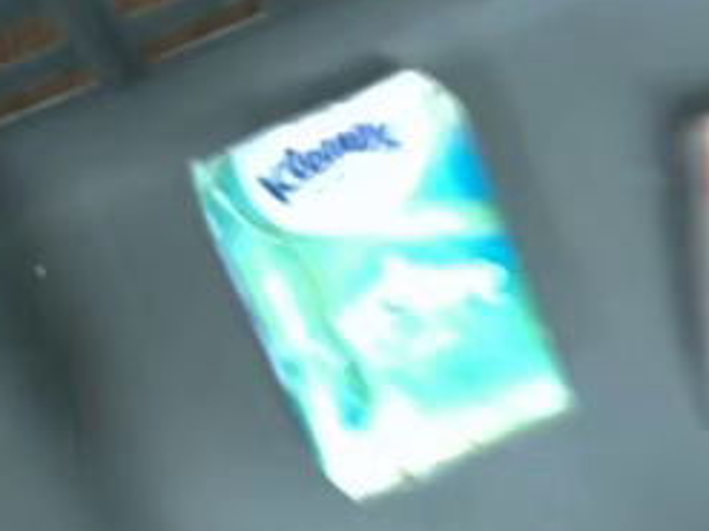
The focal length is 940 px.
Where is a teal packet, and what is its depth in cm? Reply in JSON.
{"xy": [348, 199], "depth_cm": 18.3}
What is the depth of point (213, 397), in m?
0.213
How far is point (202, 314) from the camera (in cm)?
21.1
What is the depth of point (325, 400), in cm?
18.9
